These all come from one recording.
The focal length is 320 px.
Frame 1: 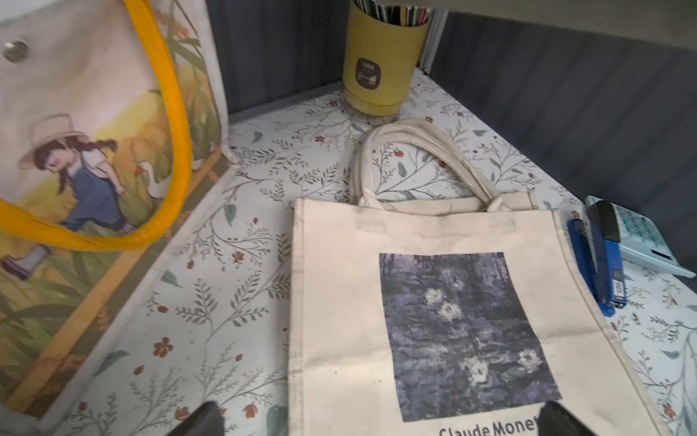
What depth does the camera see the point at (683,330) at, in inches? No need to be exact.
15 in
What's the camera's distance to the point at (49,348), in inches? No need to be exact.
11 in
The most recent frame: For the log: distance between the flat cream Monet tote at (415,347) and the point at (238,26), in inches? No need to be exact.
17 in
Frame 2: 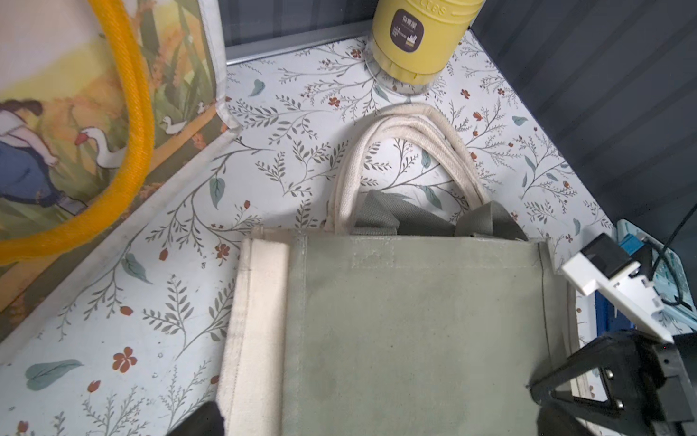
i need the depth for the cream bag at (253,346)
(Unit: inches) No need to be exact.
10 in
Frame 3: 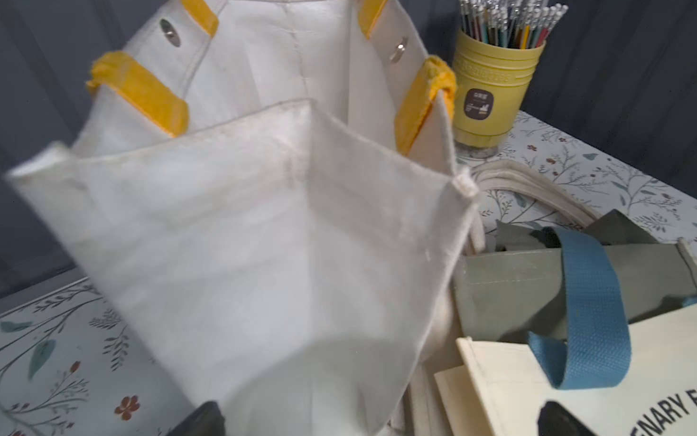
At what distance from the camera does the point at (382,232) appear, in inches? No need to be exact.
4 in
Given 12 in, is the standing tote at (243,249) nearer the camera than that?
Yes
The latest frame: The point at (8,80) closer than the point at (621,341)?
No
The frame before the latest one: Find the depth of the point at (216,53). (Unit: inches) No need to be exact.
11 in
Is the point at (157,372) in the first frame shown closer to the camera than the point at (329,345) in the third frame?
No
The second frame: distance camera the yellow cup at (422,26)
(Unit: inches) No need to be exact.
14 in
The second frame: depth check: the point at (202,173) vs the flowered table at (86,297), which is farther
The point at (202,173)
